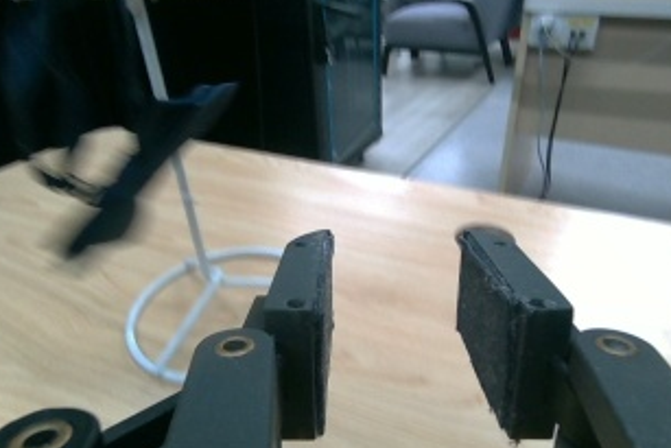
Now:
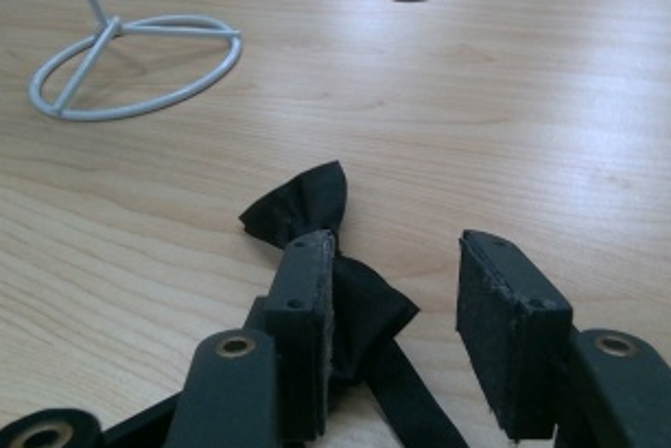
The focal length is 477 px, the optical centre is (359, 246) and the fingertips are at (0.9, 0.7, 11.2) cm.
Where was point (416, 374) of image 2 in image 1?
out of view
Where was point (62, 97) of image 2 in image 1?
[165, 354]
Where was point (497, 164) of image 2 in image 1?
out of view
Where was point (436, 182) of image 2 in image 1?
out of view
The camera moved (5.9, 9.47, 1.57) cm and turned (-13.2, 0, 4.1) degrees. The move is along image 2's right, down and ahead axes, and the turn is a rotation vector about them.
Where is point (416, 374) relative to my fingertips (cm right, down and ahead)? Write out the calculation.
Match in image 1: out of view, so can't triangulate
Estimated depth ≈ 14.4 cm
Right of the camera = (x - centre x) * depth / focal length = (416 - 359) * 14.4 / 477 = 1.7 cm
Down from the camera = (y - centre y) * depth / focal length = (374 - 246) * 14.4 / 477 = 3.9 cm
Offset = (right, down, depth) - fingertips = (1.7, 3.9, 14.4) - (0.9, 0.7, 11.2) = (0.8, 3.2, 3.2) cm
Would closing now pinch that exact spot? no
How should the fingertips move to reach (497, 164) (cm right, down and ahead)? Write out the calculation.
Match in image 1: out of view, so can't triangulate
Estimated depth ≈ 21.4 cm
Right of the camera = (x - centre x) * depth / focal length = (497 - 359) * 21.4 / 477 = 6.2 cm
Down from the camera = (y - centre y) * depth / focal length = (164 - 246) * 21.4 / 477 = -3.7 cm
Offset = (right, down, depth) - fingertips = (6.2, -3.7, 21.4) - (0.9, 0.7, 11.2) = (5.3, -4.4, 10.2) cm
Would closing now pinch that exact spot? no
